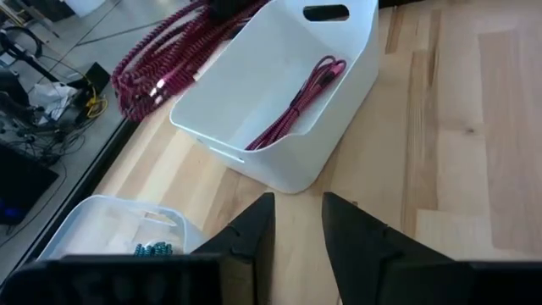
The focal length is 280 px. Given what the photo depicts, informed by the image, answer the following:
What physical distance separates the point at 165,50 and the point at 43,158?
3.183m

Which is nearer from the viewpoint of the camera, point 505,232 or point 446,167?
point 505,232

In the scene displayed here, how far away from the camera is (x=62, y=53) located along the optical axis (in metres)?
3.825

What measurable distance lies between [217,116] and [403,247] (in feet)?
0.870

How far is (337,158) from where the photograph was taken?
26.0 centimetres

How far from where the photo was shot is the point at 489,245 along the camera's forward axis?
0.176m

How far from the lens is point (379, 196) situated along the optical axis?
0.732 ft

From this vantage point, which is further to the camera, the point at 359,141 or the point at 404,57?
the point at 404,57

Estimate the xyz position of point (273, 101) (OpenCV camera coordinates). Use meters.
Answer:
(0.001, -0.067, 0.339)

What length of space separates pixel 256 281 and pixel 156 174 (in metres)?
0.323

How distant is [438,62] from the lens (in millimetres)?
281

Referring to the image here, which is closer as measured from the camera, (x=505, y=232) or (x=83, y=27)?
(x=505, y=232)

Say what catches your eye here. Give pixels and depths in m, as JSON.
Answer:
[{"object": "white plastic bin", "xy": [279, 102], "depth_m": 0.335}]

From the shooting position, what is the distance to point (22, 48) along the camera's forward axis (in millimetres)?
2630

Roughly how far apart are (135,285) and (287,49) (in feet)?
1.135

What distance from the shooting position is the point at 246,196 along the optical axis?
0.276m

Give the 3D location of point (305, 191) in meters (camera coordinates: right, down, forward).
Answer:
(0.029, 0.033, 0.253)

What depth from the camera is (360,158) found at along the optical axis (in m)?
0.251
